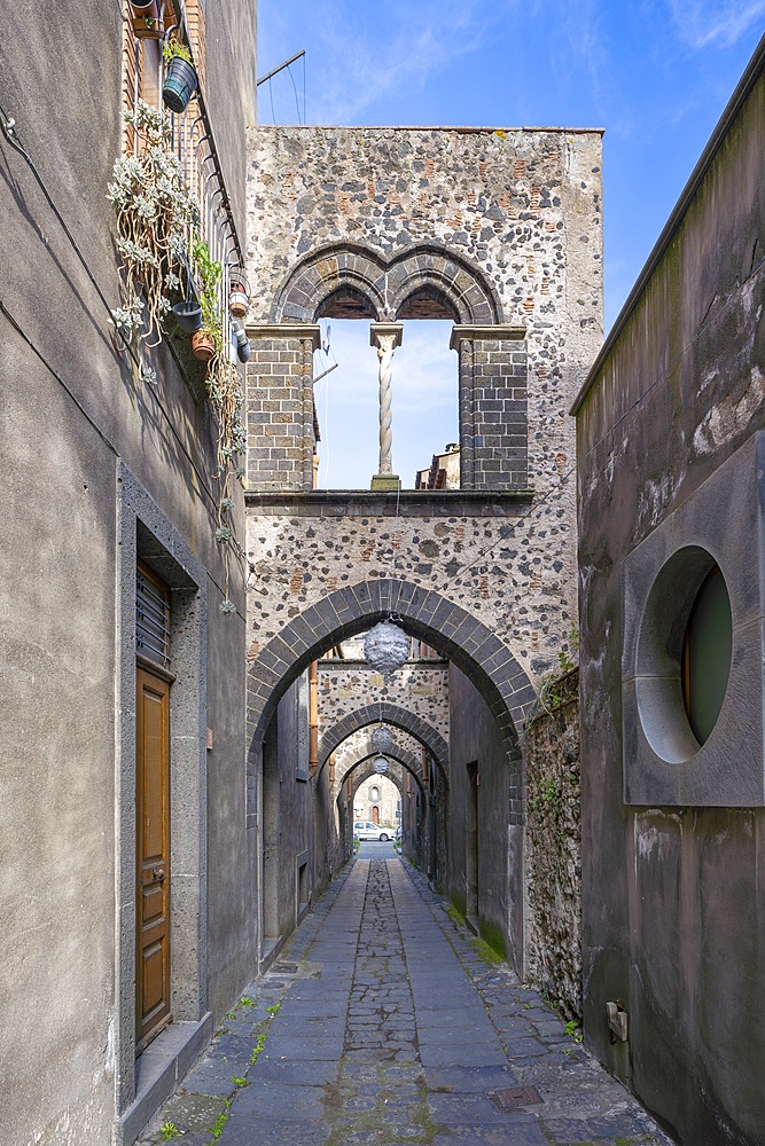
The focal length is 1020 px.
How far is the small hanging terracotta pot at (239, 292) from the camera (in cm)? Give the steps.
Endpoints: (237, 265), (237, 318)
True span ~ 32.6 cm
Span in pixels = 318 - 265 = 53 px
Depth = focal length * true span / span in pixels = 1020 * 32.6 / 53 = 627.4 cm
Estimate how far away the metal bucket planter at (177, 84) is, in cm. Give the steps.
Endpoints: (185, 59), (174, 113)
True span ~ 24.3 cm
Span in pixels = sqrt((185 - 174)**2 + (113 - 59)**2) = 55 px
Depth = focal length * true span / span in pixels = 1020 * 24.3 / 55 = 450.7 cm
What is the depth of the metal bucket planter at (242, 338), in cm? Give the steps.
Endpoints: (237, 319), (246, 362)
True span ~ 28.6 cm
Span in pixels = sqrt((246 - 237)**2 + (362 - 319)**2) = 44 px
Depth = focal length * true span / span in pixels = 1020 * 28.6 / 44 = 663.0 cm
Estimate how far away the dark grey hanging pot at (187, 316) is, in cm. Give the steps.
Endpoints: (187, 300), (188, 333)
True span ~ 14.4 cm
Span in pixels = sqrt((188 - 187)**2 + (333 - 300)**2) = 33 px
Depth = focal length * true span / span in pixels = 1020 * 14.4 / 33 = 445.1 cm
